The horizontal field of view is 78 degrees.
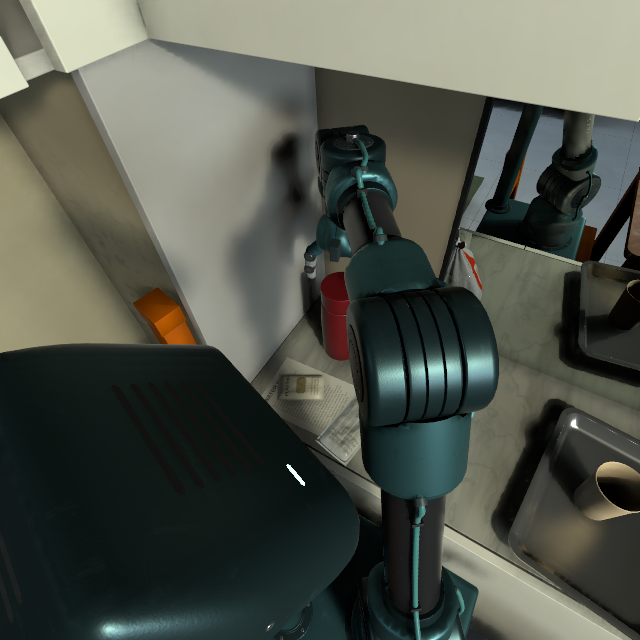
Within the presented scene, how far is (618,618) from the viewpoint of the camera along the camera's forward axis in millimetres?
633

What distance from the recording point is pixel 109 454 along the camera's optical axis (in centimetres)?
13.2

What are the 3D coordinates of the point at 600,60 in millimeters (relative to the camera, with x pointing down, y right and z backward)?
(-162, 175, -244)

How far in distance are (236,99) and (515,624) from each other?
4.040 feet

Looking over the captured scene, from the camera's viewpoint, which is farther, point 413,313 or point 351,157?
point 351,157

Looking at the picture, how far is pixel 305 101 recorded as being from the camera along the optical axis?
0.71 metres

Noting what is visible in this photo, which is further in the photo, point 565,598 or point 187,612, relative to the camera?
point 565,598

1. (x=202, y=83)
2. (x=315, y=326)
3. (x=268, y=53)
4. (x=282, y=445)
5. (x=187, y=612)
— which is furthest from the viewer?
(x=315, y=326)

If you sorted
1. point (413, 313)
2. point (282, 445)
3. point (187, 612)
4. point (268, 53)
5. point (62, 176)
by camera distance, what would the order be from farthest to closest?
1. point (62, 176)
2. point (268, 53)
3. point (413, 313)
4. point (282, 445)
5. point (187, 612)

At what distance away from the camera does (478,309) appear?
0.29 metres

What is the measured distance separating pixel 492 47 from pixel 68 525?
0.35 meters

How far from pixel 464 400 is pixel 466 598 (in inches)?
24.84

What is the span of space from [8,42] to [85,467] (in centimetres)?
46.4

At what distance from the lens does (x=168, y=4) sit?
37.5 centimetres

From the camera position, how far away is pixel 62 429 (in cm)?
13.0

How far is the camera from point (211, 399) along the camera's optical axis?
18.7 centimetres

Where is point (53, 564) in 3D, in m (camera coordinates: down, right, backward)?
(0.062, -0.068, -0.100)

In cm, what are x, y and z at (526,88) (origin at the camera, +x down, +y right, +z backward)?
(-16.2, 14.4, -27.4)

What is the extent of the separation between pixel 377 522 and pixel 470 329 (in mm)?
792

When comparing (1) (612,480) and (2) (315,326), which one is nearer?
(1) (612,480)

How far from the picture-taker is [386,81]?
65.1 cm

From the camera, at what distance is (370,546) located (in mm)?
773

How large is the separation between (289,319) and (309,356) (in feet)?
0.35
